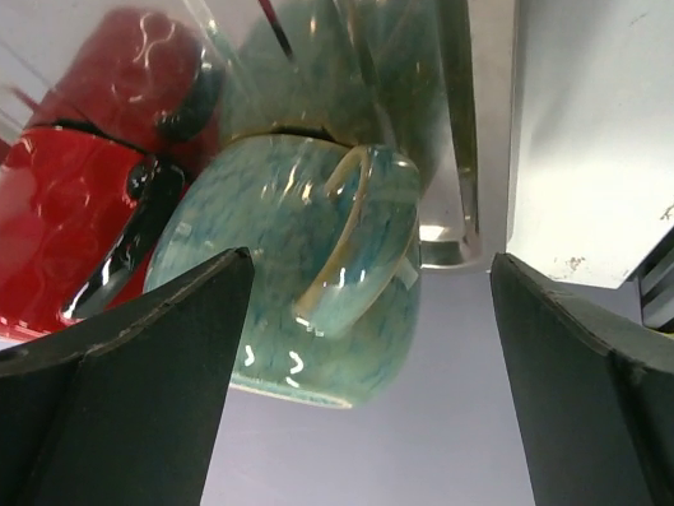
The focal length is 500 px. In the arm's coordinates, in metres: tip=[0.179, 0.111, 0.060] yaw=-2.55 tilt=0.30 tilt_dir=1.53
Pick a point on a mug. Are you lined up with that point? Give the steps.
Mug: at (321, 212)
Where the gripper would land: (369, 263)
Error right in the image: about -0.018 m
Error up in the image: about -0.004 m
Image right, in the arm's axes = (cos(yaw), sin(yaw)) = (cos(-2.55), sin(-2.55)) = (-0.830, -0.558)
Image up, in the arm's axes = (-sin(yaw), cos(yaw)) = (0.558, -0.830)
Move = error right * image right + error up * image up = -0.018 * (-0.830, -0.558) + (-0.004) * (0.558, -0.830) = (0.013, 0.013) m
Goal = tip + move = (0.179, 0.111) + (0.013, 0.013) = (0.192, 0.124) m
Distance to move = sqrt(0.013^2 + 0.013^2) = 0.018 m
Lined up (within 0.02 m)? 0.018 < 0.02, so yes
